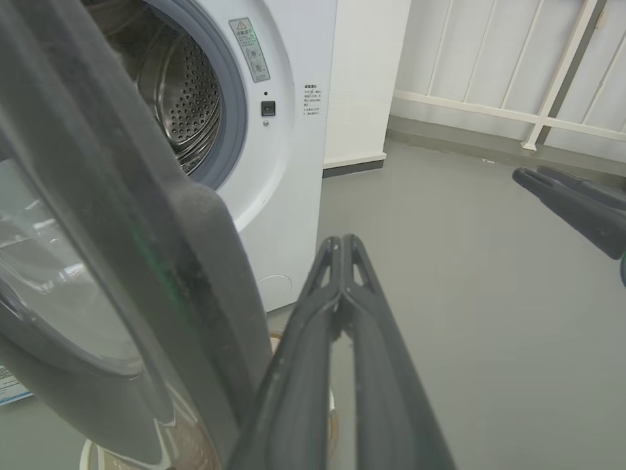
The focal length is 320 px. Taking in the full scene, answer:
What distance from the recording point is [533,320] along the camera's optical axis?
0.781 metres

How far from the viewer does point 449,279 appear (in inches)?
35.50

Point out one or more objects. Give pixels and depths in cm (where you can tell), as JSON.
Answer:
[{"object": "door", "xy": [96, 228]}, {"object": "railing", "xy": [561, 77], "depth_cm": 144.7}]

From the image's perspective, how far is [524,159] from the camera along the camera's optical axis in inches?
63.13

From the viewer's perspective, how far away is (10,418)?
1.901 feet

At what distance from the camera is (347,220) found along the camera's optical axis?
112.0 centimetres

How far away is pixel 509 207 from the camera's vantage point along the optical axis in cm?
126.3

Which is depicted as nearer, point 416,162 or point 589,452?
point 589,452

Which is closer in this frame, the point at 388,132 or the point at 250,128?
the point at 250,128

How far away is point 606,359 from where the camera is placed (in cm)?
68.9

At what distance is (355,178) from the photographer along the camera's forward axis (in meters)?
1.375

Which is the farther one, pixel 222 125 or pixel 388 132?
pixel 388 132

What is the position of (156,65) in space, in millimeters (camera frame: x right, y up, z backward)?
(-346, 376, -728)

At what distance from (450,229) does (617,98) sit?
4.260 ft

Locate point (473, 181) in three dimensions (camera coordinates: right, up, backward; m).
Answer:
(0.760, 0.255, -1.441)

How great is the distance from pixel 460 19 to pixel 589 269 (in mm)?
1379

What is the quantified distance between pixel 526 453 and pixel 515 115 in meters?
1.735

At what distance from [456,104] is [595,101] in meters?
0.710
